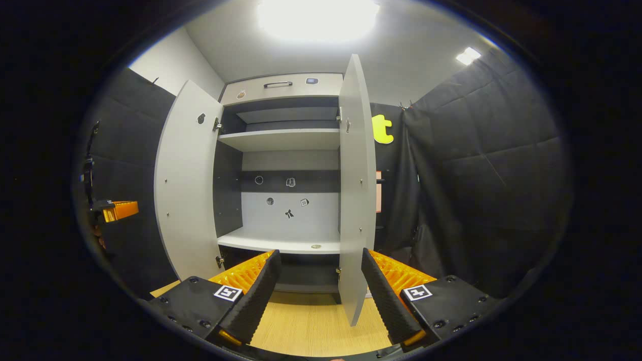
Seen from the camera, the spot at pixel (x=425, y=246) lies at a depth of 90.3 centimeters.
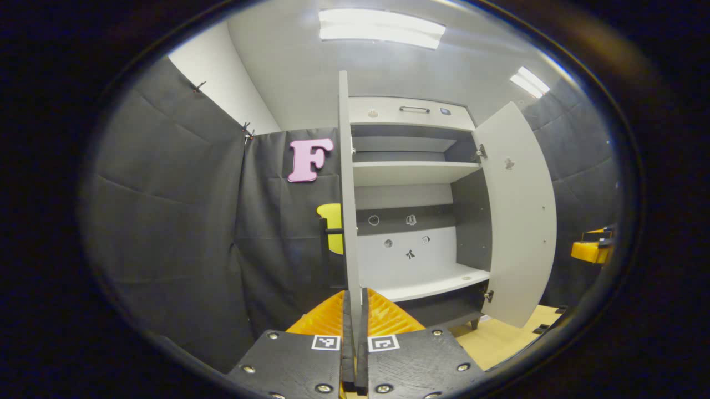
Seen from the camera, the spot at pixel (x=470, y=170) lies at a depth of 58.1 centimeters.
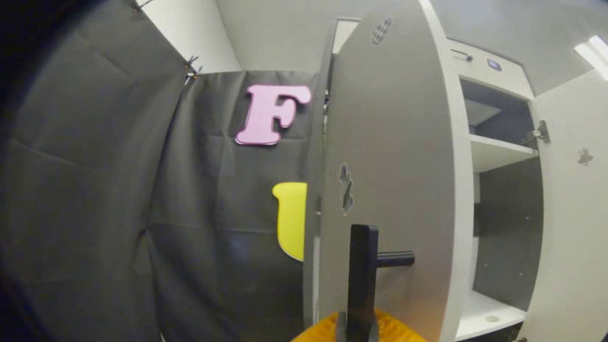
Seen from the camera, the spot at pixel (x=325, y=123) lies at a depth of 37.2 centimeters.
